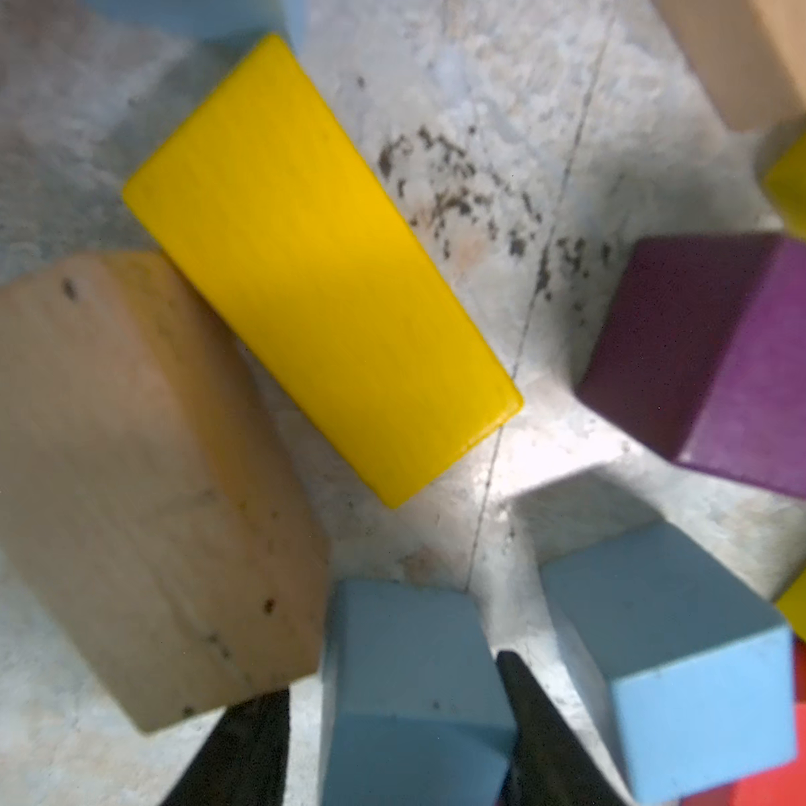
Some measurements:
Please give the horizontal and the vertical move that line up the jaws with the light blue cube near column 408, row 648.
Right 0.3 centimeters, up 1.5 centimeters
